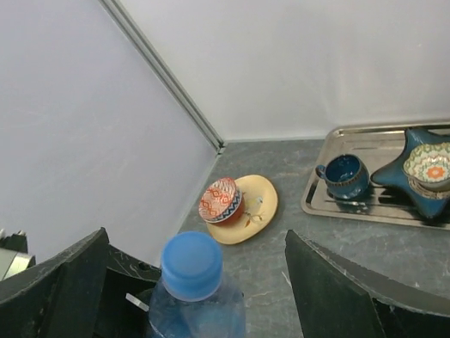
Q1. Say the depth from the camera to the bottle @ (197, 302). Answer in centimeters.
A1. 19.8 centimeters.

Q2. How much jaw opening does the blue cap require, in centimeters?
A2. 3.1 centimeters.

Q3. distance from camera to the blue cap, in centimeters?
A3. 17.6 centimeters.

